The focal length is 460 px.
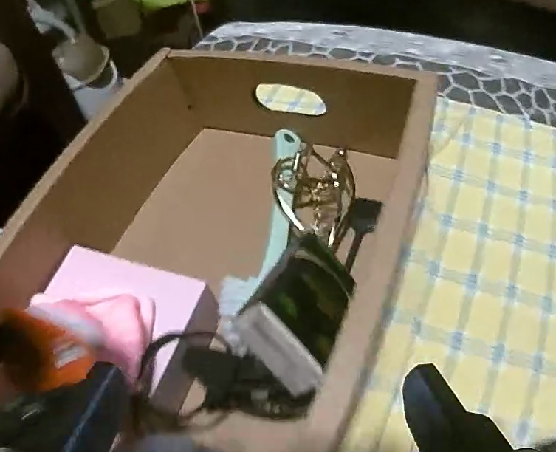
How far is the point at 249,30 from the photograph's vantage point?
54.8 centimetres

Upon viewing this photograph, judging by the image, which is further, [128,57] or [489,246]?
[128,57]

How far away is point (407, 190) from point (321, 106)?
0.486ft

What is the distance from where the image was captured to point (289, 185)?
0.330m

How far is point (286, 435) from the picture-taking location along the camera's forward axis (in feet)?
0.791

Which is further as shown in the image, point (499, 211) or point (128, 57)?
point (128, 57)

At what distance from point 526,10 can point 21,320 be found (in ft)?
3.206

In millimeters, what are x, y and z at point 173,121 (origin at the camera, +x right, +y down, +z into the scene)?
(-92, -93, 387)

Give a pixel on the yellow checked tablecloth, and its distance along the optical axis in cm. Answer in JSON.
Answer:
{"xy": [532, 225], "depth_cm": 31.1}

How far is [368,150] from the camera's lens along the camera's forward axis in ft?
1.205

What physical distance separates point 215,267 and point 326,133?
14.5 centimetres

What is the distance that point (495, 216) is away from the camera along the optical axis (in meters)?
0.321

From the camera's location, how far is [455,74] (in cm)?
43.7

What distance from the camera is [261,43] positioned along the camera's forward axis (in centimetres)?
52.3

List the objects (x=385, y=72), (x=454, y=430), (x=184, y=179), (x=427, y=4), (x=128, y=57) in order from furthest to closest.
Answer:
(x=128, y=57)
(x=427, y=4)
(x=184, y=179)
(x=385, y=72)
(x=454, y=430)

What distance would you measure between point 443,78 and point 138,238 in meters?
0.338

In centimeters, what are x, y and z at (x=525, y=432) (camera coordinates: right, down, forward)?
(14.9, 12.1, 22.2)

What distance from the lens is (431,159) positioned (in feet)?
1.185
